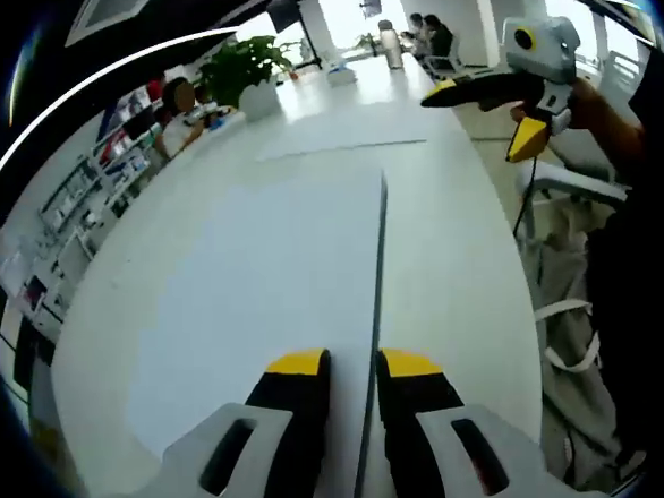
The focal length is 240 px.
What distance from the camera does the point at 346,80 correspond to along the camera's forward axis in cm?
68.8

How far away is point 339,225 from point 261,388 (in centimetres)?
13.7

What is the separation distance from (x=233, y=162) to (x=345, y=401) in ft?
1.62

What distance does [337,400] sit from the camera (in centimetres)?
10.4

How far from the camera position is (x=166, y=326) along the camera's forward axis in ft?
0.61

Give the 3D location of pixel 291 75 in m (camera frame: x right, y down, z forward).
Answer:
(-0.336, -1.327, 1.471)

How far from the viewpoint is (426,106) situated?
213 mm

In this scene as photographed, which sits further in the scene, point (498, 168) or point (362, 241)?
point (498, 168)

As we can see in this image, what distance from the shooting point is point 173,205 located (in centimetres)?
44.4

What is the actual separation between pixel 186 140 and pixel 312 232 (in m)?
1.46

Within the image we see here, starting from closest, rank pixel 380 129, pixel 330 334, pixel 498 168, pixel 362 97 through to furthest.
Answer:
pixel 330 334 → pixel 380 129 → pixel 362 97 → pixel 498 168

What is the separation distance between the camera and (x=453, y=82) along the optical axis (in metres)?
0.19

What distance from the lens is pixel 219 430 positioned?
0.05m

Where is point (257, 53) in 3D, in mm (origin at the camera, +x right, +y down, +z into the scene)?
(-247, -606, 537)

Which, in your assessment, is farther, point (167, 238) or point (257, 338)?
point (167, 238)

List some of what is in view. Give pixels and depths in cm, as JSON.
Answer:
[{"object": "sheet", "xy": [371, 268], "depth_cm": 15.1}]

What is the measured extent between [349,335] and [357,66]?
4.721 ft

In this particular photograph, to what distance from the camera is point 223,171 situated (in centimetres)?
44.4
